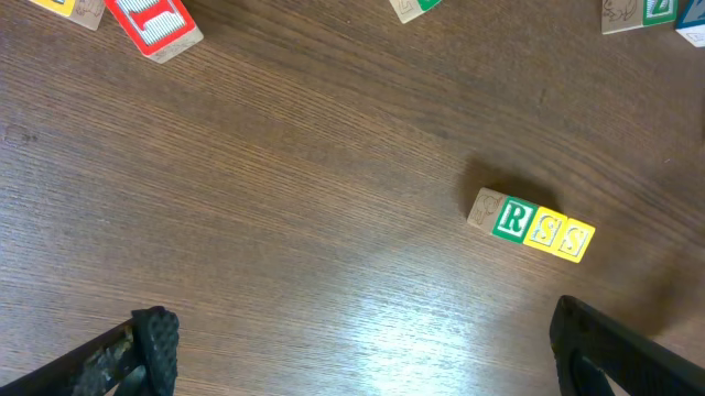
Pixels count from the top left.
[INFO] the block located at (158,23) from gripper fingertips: 168 millimetres
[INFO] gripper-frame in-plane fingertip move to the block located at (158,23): left by 93 millimetres, up by 73 millimetres
